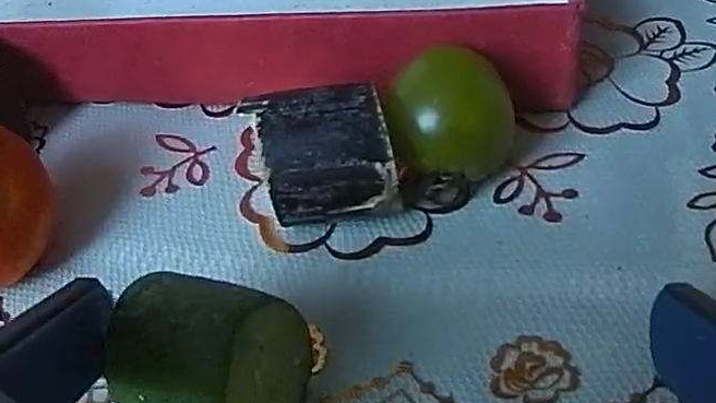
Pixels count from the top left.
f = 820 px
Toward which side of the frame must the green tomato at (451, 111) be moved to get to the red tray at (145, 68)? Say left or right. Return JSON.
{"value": "left"}
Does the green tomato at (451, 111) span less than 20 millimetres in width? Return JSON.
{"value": false}
